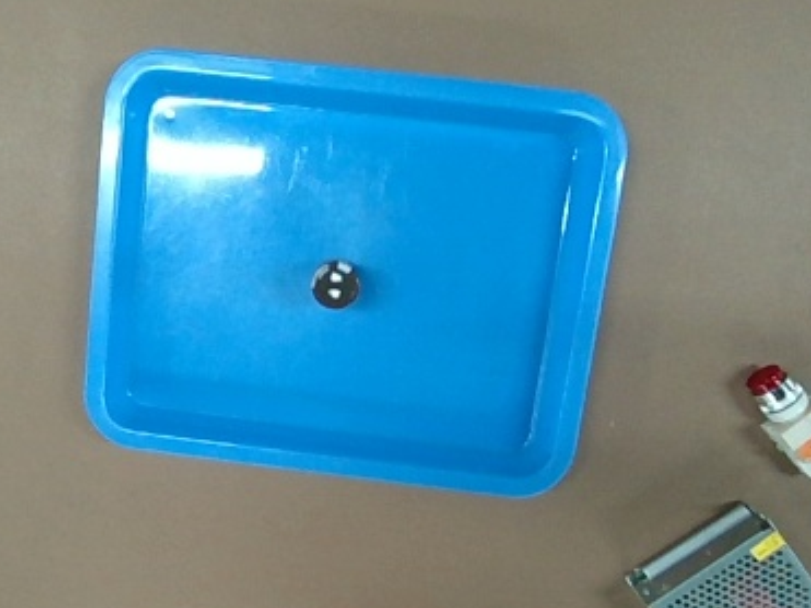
1. the blue tray at [466, 195] how wide
Use cm.
33.3 centimetres.
2. Please report the distance between the lens and the blue tray at [466, 195]. Use cm.
56.9 centimetres.
